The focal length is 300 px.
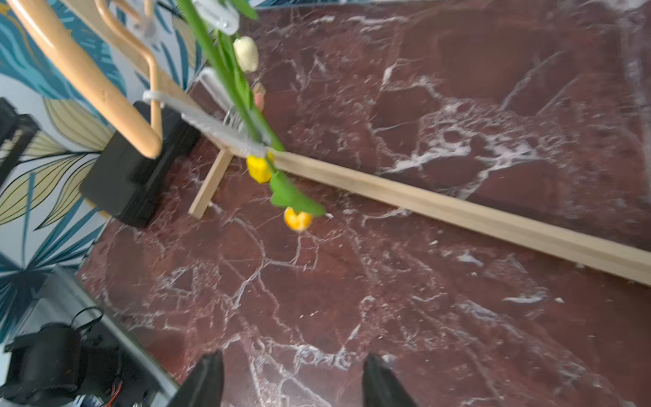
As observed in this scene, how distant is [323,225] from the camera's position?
454 millimetres

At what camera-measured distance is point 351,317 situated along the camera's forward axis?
39.5cm

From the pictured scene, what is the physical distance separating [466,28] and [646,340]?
16.76 inches

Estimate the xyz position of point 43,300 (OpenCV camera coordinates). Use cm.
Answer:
(-59.8, 19.3, 58.1)

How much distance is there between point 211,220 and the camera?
20.66 inches

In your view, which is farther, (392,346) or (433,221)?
(433,221)

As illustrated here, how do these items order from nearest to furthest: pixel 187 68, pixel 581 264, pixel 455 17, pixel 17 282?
pixel 581 264 → pixel 455 17 → pixel 17 282 → pixel 187 68

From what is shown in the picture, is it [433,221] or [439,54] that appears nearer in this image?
[433,221]

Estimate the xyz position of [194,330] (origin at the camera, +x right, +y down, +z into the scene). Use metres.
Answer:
(-0.203, 0.182, 0.453)

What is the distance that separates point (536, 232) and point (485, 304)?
0.290 feet

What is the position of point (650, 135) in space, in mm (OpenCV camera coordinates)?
(348, -69, 377)

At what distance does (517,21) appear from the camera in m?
0.49

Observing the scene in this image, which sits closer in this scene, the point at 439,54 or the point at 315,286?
the point at 315,286

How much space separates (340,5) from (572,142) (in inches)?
18.56

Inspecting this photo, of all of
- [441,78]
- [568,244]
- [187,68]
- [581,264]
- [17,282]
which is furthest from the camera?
[187,68]

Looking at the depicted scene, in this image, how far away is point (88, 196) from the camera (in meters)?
0.57

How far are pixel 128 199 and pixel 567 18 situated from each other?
29.00 inches

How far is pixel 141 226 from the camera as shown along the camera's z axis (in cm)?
56.2

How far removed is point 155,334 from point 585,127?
2.130 feet

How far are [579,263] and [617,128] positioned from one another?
0.16 meters

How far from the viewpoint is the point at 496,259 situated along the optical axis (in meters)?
0.37

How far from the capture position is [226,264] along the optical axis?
48.0 centimetres

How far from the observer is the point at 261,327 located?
1.391ft
